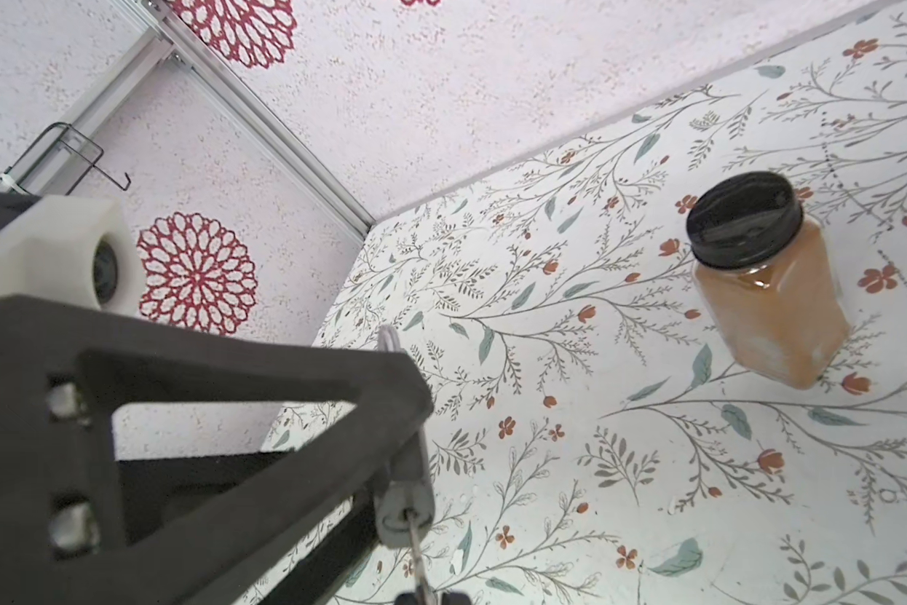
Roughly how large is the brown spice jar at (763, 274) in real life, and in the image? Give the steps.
Actual span ≈ 10.8 cm
Opposite edges: (736, 177), (795, 387)
Span in pixels = √((795 - 736)² + (387 - 177)²) = 218 px
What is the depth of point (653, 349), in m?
0.330
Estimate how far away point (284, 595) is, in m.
0.111
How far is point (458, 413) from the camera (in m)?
0.424
